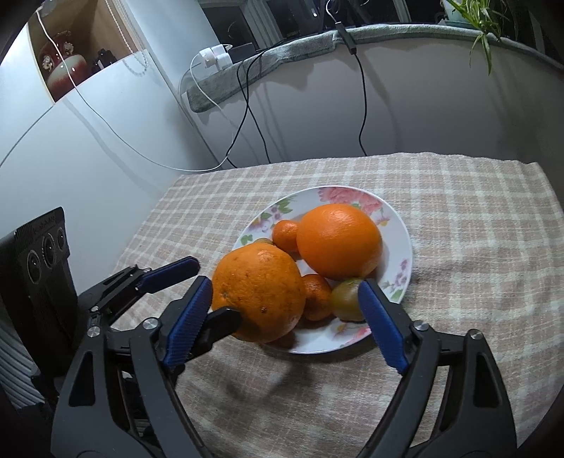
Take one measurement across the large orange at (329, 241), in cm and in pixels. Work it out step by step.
Real span ≈ 7.0 cm
Endpoints: (296, 241), (382, 241)
Span in pixels = 382 − 296 = 86 px
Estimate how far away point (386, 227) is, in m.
0.186
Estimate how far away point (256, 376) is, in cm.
15.8
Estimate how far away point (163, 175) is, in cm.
50.8
